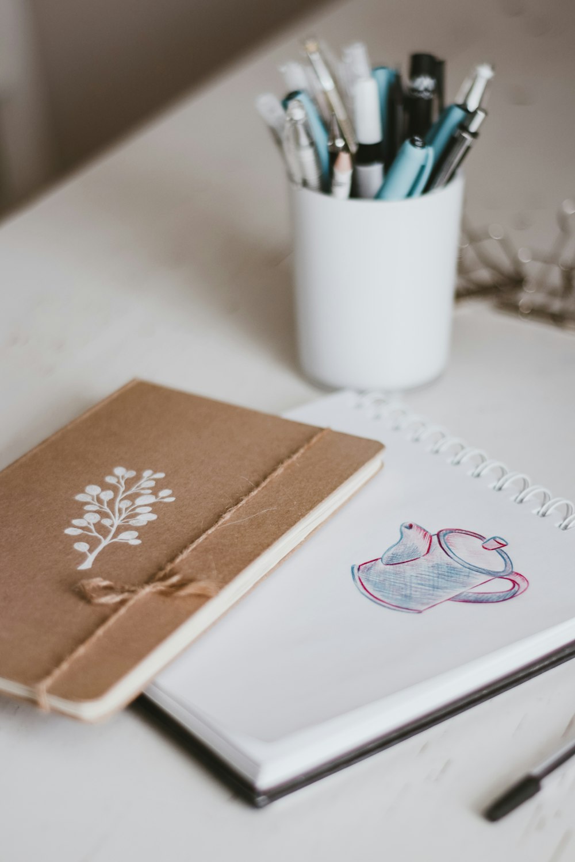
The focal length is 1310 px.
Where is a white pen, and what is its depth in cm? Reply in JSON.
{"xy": [367, 138], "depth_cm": 68.0}
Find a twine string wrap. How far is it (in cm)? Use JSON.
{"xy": [156, 581], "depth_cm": 55.8}
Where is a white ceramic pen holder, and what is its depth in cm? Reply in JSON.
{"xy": [376, 285], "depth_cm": 70.3}
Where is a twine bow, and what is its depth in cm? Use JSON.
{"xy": [158, 587], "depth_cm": 55.3}
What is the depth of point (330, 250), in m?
0.70
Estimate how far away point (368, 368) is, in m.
0.73
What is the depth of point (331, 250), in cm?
70.2
